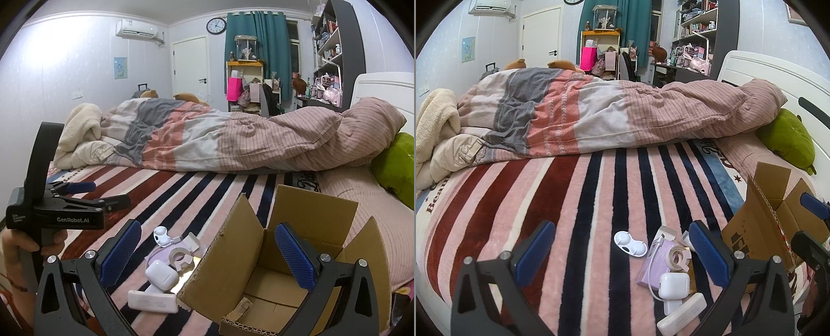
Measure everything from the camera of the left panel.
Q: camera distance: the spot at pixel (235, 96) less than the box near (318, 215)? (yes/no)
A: No.
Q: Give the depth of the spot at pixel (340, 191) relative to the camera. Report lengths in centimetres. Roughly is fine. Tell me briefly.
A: Seen from the camera, the spot at pixel (340, 191) lies at a depth of 34 cm.
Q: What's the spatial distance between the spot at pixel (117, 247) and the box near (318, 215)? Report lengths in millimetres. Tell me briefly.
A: The distance separating the spot at pixel (117, 247) and the box near (318, 215) is roughly 230 mm.
